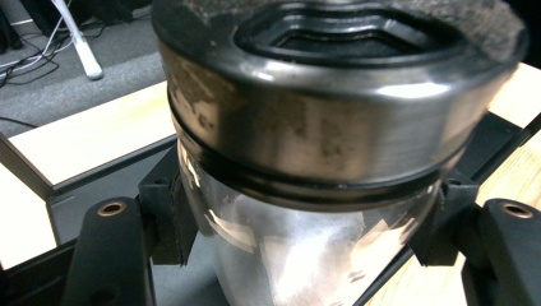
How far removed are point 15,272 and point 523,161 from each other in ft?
1.19

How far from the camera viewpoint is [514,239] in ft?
0.20

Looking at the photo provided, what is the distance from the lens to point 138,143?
9.82 inches

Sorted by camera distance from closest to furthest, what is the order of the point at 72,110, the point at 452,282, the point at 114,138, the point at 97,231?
the point at 97,231 → the point at 452,282 → the point at 114,138 → the point at 72,110

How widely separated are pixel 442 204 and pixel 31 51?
2215mm

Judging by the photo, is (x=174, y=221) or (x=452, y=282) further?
(x=452, y=282)

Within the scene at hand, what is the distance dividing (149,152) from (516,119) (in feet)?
1.23

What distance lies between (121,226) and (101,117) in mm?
250

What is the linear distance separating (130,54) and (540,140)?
1880 mm

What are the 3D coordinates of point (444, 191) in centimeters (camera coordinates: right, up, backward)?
(4.8, -1.1, -7.6)

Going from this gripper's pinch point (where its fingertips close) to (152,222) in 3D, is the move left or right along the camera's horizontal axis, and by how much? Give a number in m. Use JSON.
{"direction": "left", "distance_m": 0.043}

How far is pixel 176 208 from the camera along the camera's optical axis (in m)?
0.08

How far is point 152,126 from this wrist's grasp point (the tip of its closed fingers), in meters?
0.20

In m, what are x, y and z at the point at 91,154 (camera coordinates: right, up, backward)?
(-0.154, -0.001, -0.237)

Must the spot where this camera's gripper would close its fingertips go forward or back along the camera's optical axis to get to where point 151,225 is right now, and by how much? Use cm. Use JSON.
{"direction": "back", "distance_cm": 3.6}

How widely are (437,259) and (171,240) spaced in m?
0.08

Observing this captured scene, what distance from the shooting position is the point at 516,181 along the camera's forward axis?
0.24 meters

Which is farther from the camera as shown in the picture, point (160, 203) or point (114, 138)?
point (114, 138)

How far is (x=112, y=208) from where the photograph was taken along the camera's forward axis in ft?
0.24

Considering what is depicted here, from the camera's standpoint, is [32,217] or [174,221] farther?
[32,217]

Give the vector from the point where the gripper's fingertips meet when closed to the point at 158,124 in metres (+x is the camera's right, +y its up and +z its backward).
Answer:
(-0.118, 0.031, -0.158)

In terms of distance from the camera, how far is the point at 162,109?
0.939 feet

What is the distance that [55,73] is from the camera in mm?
1487

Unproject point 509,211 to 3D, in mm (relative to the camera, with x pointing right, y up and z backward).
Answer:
(62, -15, -71)

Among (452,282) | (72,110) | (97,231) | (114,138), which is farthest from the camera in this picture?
(72,110)

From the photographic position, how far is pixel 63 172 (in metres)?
0.22

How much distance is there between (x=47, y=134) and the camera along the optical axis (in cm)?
25.0
